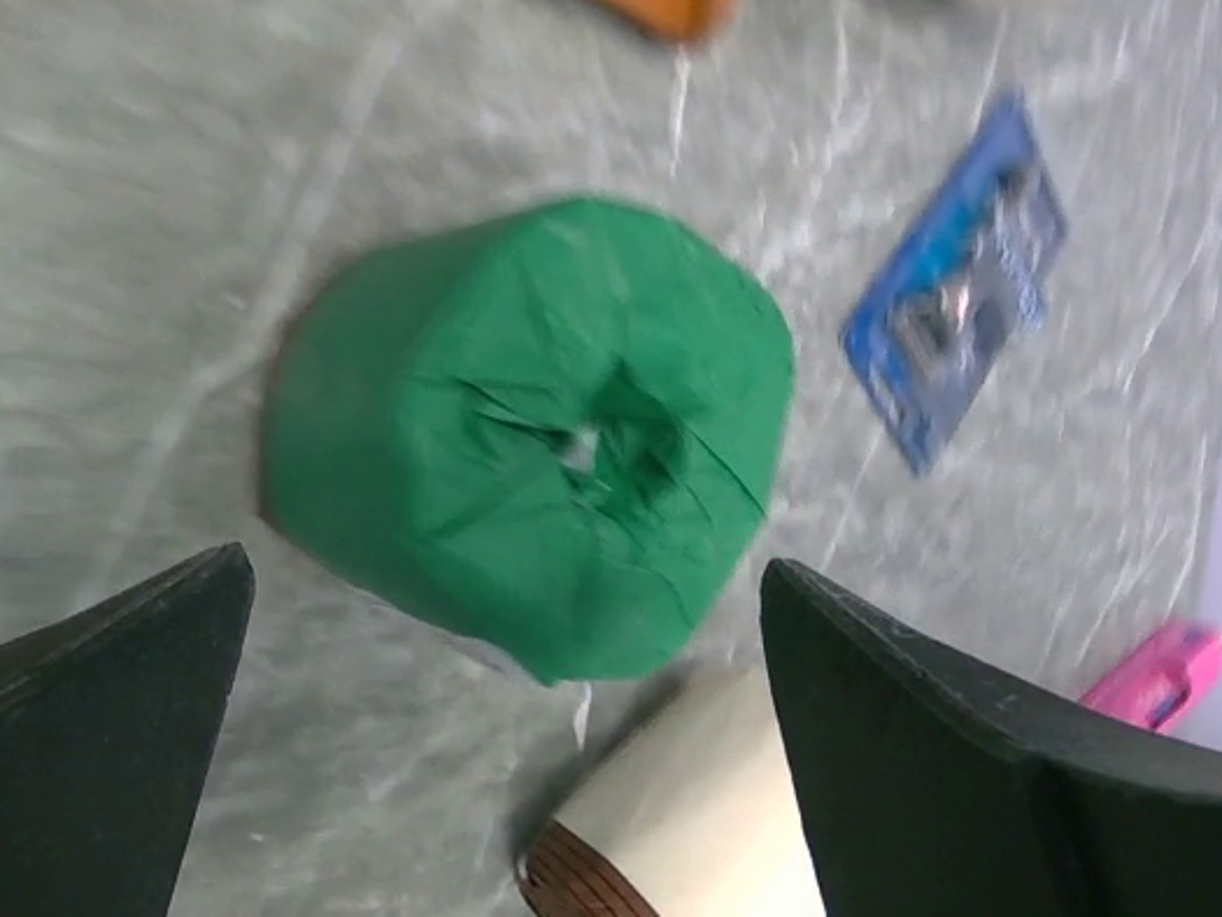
Q1. To make 'the green roll at (527, 413) is ___ the camera than the blue packet at (962, 285)' false, which would you put in the blank, farther from or closer to?
A1. Farther from

Q2. Sweeping a vertical line from the image's left edge toward its right, would it reach the cream-wrapped roll at (671, 887) before the blue packet at (962, 285)?
A2. Yes

Q3. In a pixel editor, which arrow, left or right, would you hold to drag a marker placed on the green roll at (527, 413) over to the blue packet at (962, 285)?
A3. Right

Q4. If the picture were flipped upside down, would the blue packet at (962, 285) be below the cream-wrapped roll at (671, 887)?
A4. Yes

Q5. Would the green roll at (527, 413) lead if the green roll at (527, 413) and the cream-wrapped roll at (671, 887) got reeled in toward the camera together?
A5. Yes

